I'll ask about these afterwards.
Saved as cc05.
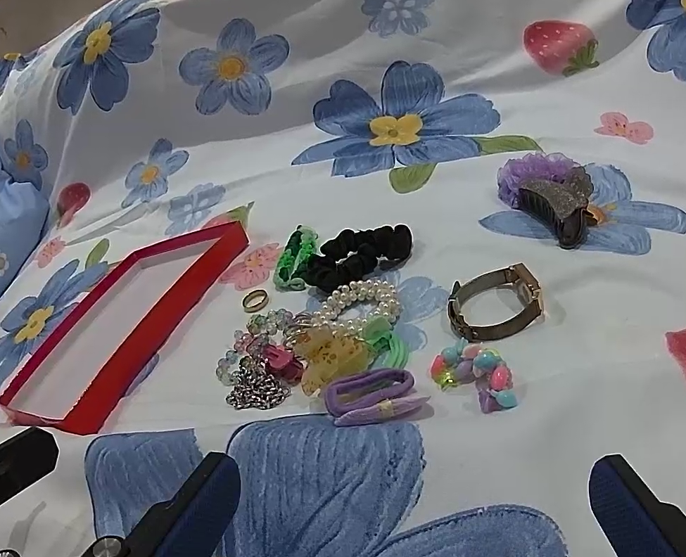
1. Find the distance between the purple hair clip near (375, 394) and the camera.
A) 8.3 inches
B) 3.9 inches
A) 8.3 inches
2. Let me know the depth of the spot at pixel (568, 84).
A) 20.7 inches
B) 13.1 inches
A) 20.7 inches
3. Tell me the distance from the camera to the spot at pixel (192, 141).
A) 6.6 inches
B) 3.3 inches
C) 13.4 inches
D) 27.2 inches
D) 27.2 inches
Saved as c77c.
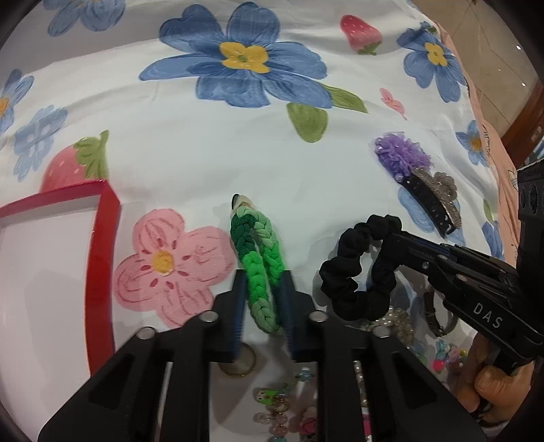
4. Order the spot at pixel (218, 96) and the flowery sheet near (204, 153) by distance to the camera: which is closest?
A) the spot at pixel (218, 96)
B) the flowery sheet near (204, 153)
B) the flowery sheet near (204, 153)
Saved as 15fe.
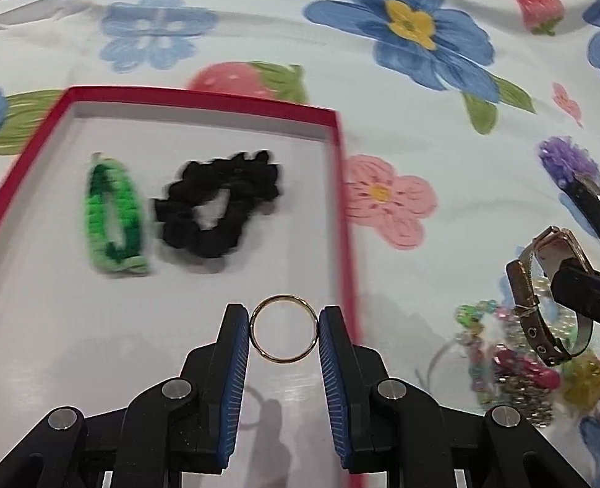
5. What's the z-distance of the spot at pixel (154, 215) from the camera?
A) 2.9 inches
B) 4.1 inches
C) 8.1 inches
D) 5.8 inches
C) 8.1 inches
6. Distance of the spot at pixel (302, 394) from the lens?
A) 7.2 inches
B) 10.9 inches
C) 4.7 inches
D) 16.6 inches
A) 7.2 inches
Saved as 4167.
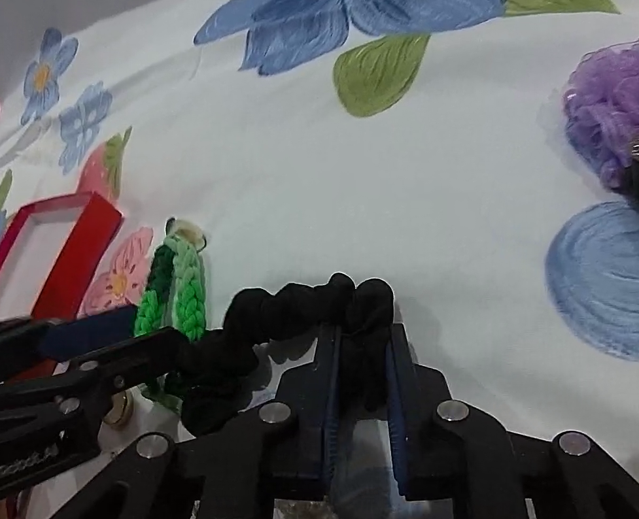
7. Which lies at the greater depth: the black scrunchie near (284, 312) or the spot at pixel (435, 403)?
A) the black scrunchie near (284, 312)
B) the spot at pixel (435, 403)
A) the black scrunchie near (284, 312)
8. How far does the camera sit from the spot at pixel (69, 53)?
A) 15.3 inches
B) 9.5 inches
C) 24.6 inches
A) 15.3 inches
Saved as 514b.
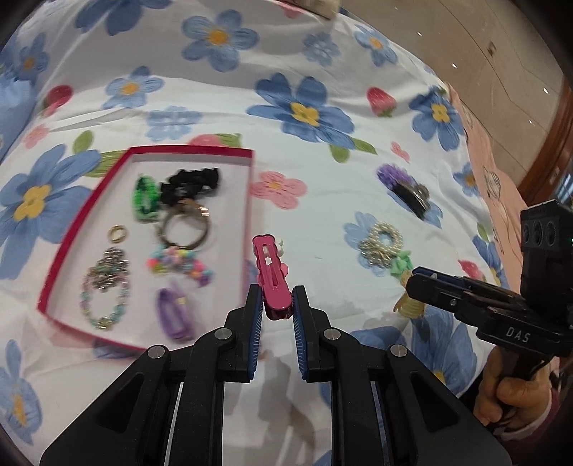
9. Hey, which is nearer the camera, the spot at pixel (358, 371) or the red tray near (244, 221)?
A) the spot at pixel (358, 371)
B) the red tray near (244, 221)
A) the spot at pixel (358, 371)
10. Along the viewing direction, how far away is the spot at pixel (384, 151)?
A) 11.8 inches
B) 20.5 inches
B) 20.5 inches
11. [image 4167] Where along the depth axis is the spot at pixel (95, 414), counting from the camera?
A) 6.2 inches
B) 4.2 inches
B) 4.2 inches
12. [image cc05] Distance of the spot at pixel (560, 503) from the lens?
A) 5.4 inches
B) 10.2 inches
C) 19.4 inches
A) 5.4 inches
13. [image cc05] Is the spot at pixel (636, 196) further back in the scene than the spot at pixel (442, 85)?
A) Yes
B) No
B) No
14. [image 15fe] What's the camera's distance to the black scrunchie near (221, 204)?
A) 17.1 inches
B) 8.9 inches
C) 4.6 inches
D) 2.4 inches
B) 8.9 inches
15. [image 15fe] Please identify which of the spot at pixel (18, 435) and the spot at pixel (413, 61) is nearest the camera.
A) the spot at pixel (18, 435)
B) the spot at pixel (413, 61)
A) the spot at pixel (18, 435)
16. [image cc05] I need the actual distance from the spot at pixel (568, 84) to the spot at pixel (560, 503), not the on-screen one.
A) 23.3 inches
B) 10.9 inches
A) 23.3 inches
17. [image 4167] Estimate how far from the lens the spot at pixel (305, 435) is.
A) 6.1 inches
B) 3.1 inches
B) 3.1 inches
